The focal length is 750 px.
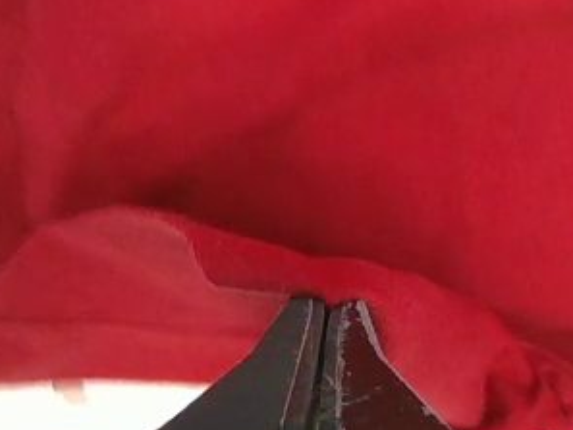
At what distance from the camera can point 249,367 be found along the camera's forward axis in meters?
0.104

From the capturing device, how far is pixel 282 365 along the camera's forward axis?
0.341 feet

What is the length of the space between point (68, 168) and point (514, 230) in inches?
6.73

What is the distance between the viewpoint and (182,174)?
0.893 feet

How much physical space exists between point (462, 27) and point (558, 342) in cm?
14.5

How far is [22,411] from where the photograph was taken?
0.290m

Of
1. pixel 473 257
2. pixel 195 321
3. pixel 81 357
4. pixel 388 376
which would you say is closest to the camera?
pixel 388 376

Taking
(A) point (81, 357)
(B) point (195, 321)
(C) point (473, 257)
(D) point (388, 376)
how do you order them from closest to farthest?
(D) point (388, 376)
(B) point (195, 321)
(A) point (81, 357)
(C) point (473, 257)

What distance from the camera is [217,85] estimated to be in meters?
0.262

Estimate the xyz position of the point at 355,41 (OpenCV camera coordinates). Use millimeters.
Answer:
(25, -62, 266)

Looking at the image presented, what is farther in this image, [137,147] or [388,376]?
[137,147]

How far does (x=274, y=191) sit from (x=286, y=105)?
33mm

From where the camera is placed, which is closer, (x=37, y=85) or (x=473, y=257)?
(x=37, y=85)

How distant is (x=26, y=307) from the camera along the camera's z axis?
0.259 meters

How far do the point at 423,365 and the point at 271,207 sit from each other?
80mm

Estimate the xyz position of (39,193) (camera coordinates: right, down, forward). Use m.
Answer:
(-0.083, -0.008, 0.265)

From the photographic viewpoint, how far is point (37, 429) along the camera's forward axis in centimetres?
29.3

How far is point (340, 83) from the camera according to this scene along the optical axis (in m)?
0.270

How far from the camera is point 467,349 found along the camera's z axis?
0.284m

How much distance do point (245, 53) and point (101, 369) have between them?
0.119m

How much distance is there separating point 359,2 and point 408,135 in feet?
0.173

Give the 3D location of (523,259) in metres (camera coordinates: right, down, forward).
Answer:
(0.098, 0.018, 0.303)

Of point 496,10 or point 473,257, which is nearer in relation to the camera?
point 496,10
